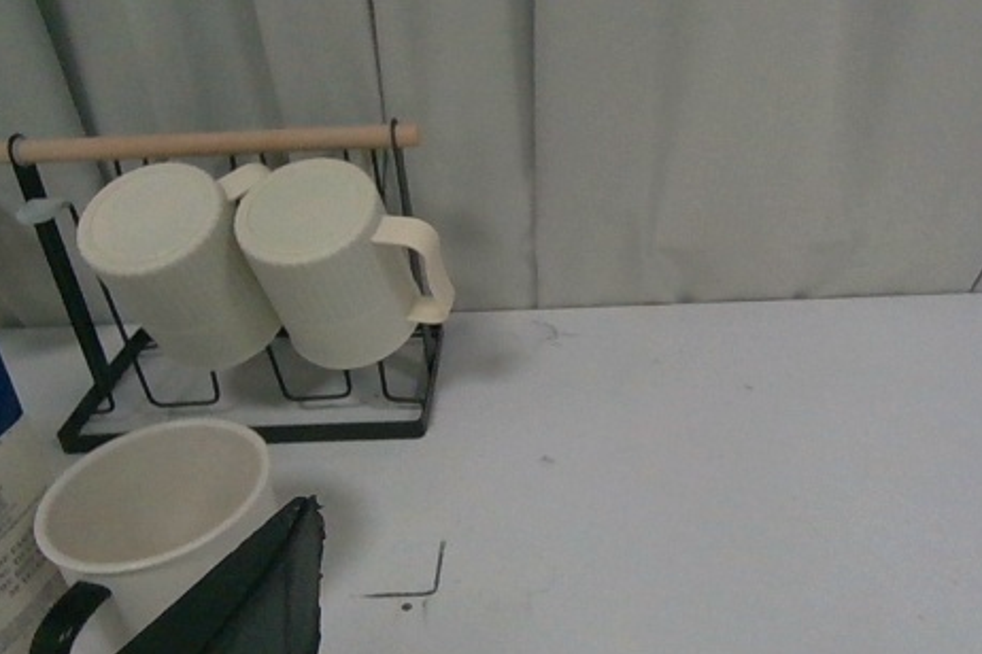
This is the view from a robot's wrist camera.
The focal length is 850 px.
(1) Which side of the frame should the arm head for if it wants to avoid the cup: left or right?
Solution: right
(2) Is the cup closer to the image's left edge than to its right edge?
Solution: yes
